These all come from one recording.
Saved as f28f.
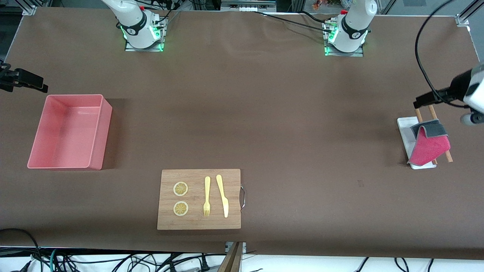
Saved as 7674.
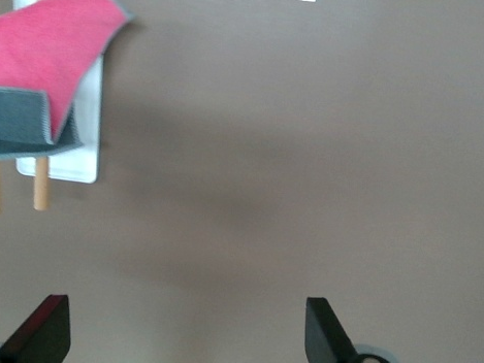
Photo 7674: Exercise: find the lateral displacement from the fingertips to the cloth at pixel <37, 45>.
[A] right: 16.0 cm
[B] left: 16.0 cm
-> [B] left: 16.0 cm
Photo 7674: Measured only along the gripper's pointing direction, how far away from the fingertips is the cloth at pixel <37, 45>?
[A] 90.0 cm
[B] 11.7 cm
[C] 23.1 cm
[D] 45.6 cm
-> [C] 23.1 cm
